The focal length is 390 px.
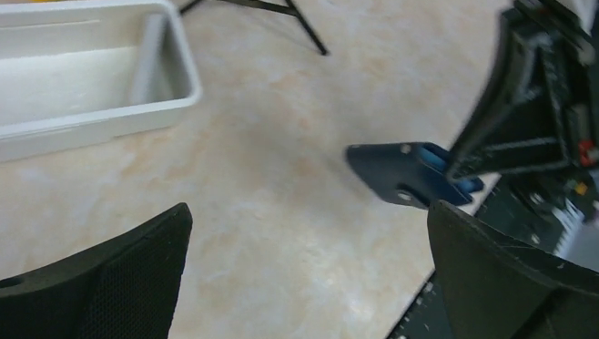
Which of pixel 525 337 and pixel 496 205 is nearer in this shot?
pixel 525 337

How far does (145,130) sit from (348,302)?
242 mm

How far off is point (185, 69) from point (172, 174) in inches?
3.62

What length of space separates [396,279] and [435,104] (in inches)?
8.90

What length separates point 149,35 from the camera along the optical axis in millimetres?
310

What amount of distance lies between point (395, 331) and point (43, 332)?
0.37 m

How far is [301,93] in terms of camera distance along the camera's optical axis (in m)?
0.42

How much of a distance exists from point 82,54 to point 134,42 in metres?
0.04

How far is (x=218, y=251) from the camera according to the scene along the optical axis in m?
0.34

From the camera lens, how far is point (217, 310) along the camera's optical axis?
330 millimetres

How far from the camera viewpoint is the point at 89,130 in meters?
0.30

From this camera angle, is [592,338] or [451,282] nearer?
[592,338]

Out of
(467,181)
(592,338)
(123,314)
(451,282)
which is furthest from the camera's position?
(467,181)

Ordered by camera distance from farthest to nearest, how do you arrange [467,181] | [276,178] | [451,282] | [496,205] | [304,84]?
1. [496,205]
2. [304,84]
3. [276,178]
4. [467,181]
5. [451,282]

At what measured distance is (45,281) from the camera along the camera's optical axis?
80mm

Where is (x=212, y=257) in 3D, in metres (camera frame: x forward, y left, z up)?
(0.340, 0.074, -0.075)

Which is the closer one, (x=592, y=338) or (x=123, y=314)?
(x=592, y=338)

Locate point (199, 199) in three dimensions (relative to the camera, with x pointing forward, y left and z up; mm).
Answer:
(350, 87, -26)

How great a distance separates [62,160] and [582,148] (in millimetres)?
374

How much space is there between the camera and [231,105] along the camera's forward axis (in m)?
0.39

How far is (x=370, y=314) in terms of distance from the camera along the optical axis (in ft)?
1.25

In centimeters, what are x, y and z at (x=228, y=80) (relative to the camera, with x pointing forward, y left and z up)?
(39.2, 7.0, 8.8)

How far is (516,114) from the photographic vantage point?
0.24 metres
